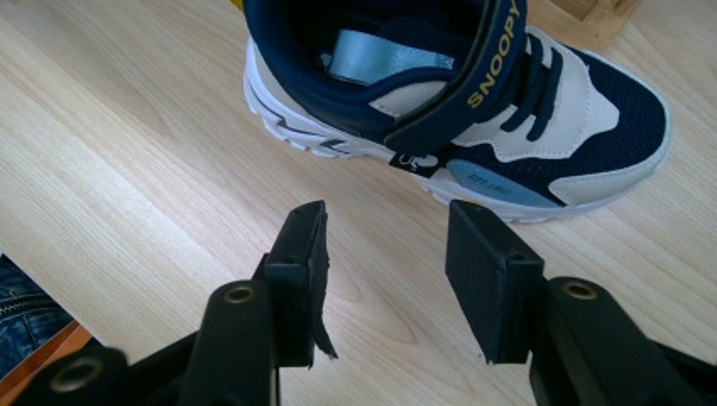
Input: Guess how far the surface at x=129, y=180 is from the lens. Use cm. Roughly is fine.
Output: 23cm.
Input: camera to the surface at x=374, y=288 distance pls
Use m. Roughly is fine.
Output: 0.21m.
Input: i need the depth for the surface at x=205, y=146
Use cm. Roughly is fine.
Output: 23cm.
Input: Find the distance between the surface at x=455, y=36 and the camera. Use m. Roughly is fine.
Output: 0.17m.
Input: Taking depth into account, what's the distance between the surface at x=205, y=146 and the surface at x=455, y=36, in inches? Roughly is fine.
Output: 6in.
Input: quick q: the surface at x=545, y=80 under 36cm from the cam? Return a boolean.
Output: True
